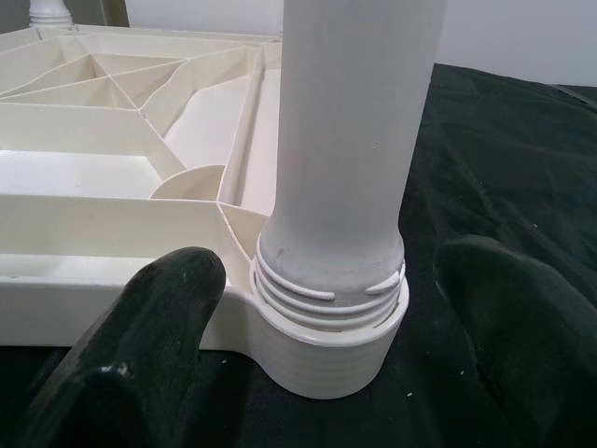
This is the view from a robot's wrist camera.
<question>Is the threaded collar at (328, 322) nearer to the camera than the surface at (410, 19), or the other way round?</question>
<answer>The surface at (410, 19), I think.</answer>
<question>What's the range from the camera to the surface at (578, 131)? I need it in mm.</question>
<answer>Estimated at 359 mm.</answer>
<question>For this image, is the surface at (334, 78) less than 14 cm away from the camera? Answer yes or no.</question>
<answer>yes</answer>
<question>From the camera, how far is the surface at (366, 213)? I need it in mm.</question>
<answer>91 mm from the camera.</answer>
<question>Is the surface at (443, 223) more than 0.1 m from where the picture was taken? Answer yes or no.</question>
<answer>yes</answer>
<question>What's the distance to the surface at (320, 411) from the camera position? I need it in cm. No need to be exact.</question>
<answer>11 cm or so.</answer>
